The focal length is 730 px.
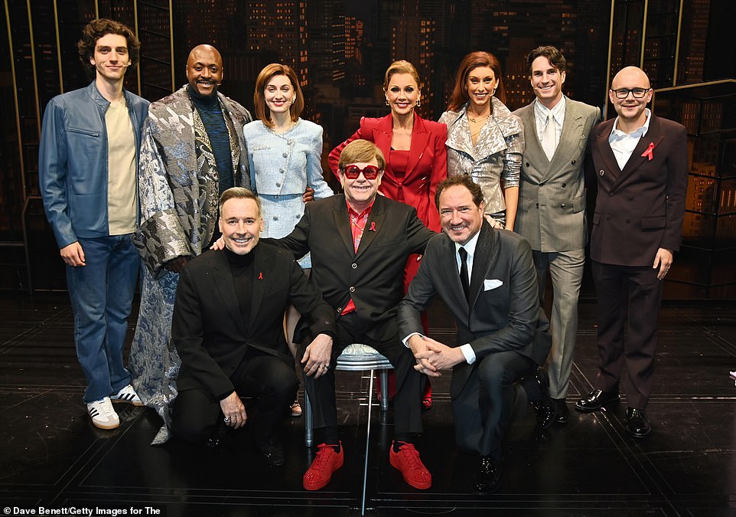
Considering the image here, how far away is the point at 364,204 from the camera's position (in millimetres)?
3326

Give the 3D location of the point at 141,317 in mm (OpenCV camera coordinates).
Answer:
(-1134, 294, 3654)

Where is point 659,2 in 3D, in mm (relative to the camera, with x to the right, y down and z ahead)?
(2285, -2000, 5723)

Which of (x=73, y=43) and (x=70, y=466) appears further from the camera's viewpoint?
(x=73, y=43)

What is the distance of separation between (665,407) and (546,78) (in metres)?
1.80

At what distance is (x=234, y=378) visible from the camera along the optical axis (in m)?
3.20

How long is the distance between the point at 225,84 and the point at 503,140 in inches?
125

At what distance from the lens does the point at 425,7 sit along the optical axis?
5.89 meters

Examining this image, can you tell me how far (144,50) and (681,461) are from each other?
189 inches

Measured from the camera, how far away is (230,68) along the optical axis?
595 cm

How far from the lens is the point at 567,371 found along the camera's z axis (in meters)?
3.63

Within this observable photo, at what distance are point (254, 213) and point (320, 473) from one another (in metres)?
1.12

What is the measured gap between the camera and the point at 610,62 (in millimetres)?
5719

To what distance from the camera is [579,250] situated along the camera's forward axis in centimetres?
360

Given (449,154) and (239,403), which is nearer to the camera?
(239,403)

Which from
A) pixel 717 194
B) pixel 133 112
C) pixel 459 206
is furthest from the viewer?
pixel 717 194

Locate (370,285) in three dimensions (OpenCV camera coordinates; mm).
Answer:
(12, 120, 3264)

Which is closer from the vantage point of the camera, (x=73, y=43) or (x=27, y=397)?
(x=27, y=397)

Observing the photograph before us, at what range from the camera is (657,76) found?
5.82 meters

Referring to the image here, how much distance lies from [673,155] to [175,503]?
2650 mm

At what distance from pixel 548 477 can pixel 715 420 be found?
1.11m

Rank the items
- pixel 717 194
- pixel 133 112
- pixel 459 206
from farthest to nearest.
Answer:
1. pixel 717 194
2. pixel 133 112
3. pixel 459 206

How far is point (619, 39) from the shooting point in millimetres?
5766
